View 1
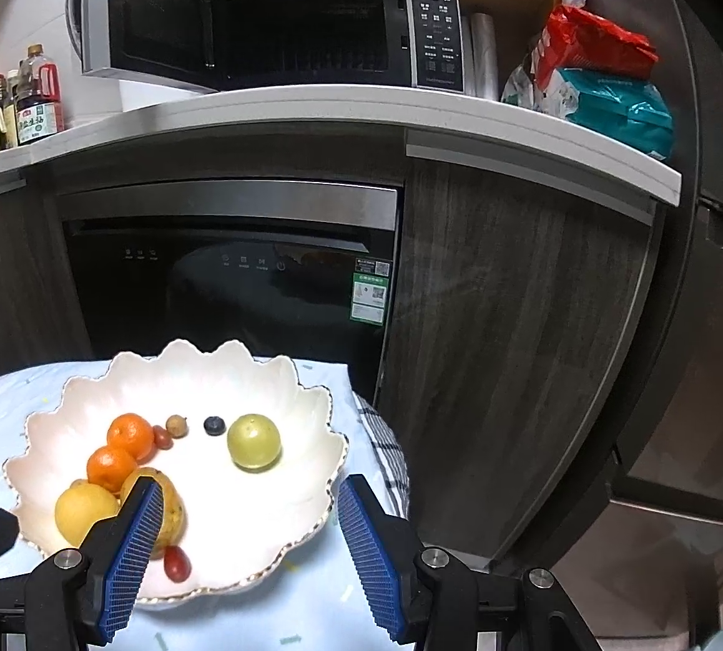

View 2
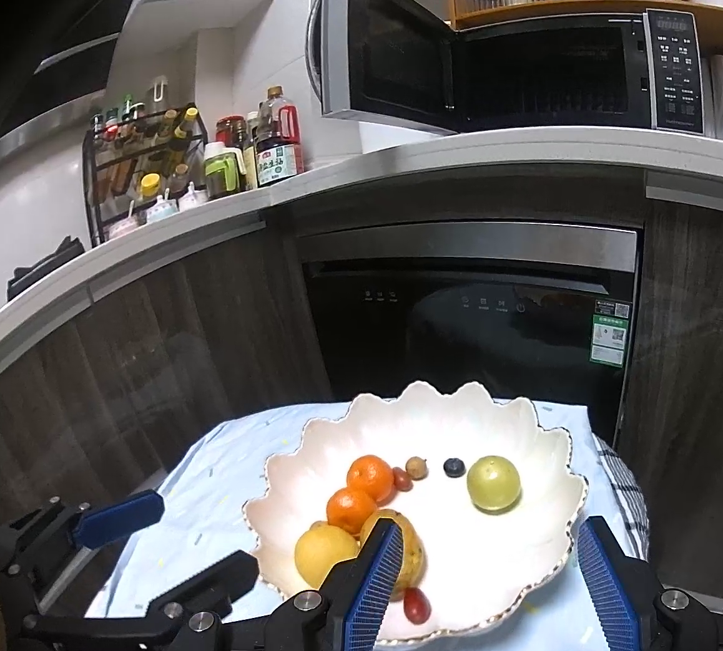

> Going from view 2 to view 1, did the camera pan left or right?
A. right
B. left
A.
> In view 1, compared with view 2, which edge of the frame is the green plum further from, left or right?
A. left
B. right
B.
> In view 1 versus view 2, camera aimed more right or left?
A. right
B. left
A.
